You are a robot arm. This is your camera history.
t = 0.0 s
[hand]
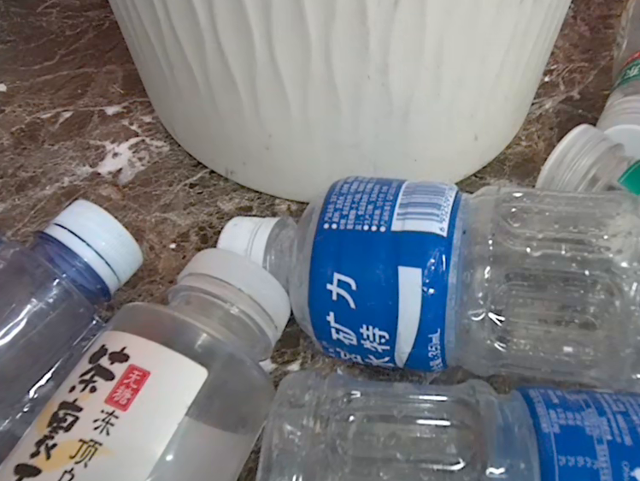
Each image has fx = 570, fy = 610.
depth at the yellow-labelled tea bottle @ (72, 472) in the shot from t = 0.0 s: 15.4 centimetres
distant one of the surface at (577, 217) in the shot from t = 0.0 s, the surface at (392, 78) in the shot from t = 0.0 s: The surface at (392, 78) in the shot from t = 0.0 s
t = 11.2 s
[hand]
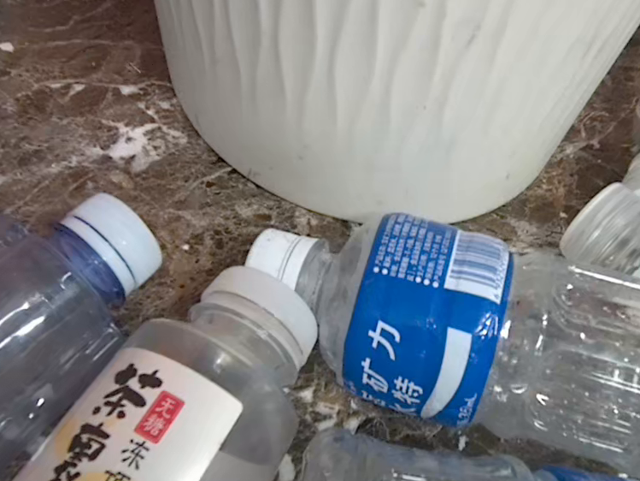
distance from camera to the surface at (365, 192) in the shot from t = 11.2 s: 24.8 centimetres
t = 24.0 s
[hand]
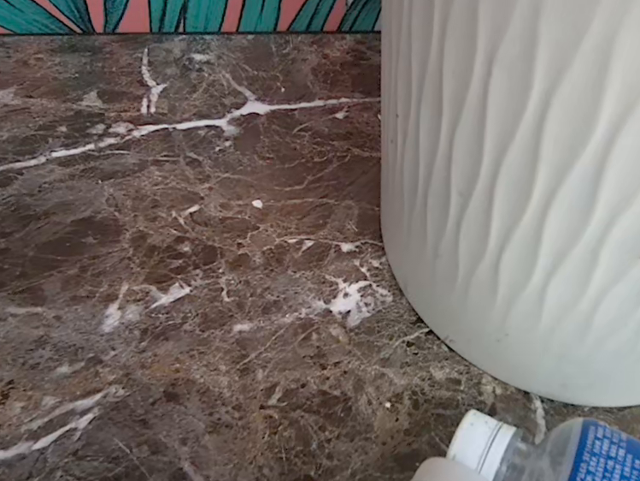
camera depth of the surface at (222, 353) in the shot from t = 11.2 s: 16.5 centimetres
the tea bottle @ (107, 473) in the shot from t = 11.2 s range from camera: 14.5 centimetres
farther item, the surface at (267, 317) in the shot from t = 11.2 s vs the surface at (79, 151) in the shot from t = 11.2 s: The surface at (79, 151) in the shot from t = 11.2 s
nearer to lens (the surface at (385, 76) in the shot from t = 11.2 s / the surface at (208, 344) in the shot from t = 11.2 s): The surface at (208, 344) in the shot from t = 11.2 s
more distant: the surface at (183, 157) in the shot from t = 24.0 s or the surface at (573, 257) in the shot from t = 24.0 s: The surface at (183, 157) in the shot from t = 24.0 s
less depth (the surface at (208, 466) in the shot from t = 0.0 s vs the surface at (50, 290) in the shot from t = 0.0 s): The surface at (208, 466) in the shot from t = 0.0 s
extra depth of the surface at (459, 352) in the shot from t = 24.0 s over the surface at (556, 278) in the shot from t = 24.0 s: 7.8 centimetres
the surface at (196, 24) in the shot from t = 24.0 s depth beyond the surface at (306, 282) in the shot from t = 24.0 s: 18.0 centimetres
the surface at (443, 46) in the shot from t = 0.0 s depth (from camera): 20.9 centimetres
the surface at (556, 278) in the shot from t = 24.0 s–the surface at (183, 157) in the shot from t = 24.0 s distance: 24.9 centimetres
